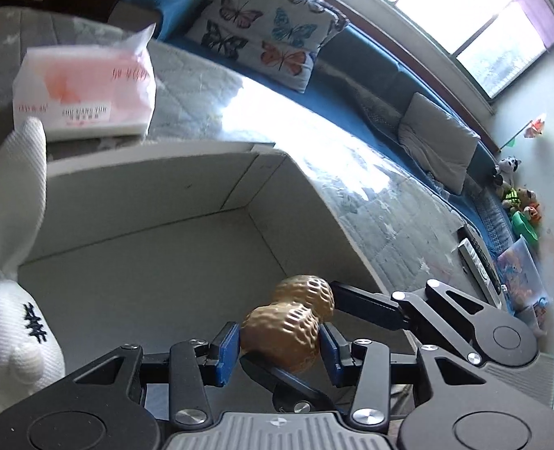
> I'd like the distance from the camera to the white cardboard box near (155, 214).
19.1 centimetres.
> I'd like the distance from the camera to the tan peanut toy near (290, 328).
13.1 centimetres.
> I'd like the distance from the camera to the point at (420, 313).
15.1 centimetres.
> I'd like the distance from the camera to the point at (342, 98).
156.5 centimetres.
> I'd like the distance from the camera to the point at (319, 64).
149.7 centimetres.
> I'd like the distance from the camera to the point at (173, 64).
34.5 centimetres.
